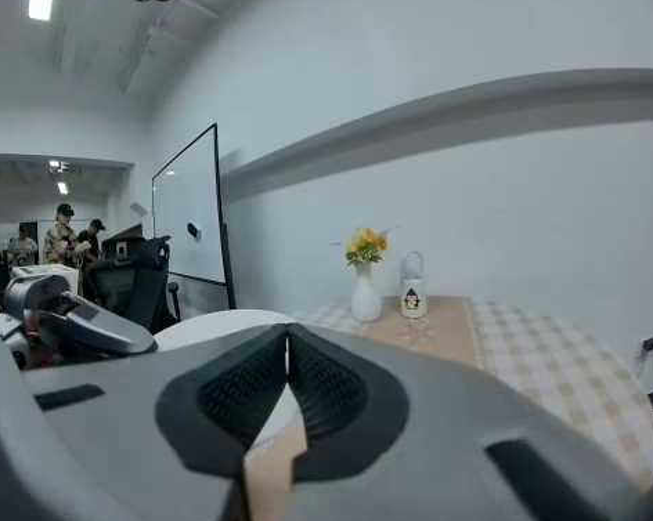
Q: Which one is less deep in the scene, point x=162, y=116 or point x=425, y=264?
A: point x=425, y=264
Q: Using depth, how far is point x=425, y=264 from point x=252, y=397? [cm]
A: Around 88.6 cm.
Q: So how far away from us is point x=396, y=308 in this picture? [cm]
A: It's 78.9 cm away.
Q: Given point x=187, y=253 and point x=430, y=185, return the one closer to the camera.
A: That's point x=430, y=185.
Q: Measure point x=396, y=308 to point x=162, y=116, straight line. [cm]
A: About 295.2 cm.
